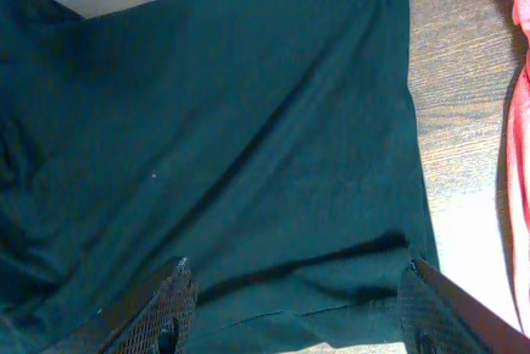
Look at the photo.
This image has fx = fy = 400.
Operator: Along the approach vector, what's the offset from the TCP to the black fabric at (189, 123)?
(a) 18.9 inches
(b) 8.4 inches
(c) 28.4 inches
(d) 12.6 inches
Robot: (d)
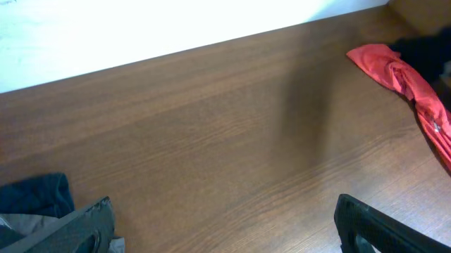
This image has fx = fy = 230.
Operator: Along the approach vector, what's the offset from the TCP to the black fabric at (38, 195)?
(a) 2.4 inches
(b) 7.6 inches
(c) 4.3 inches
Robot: (b)
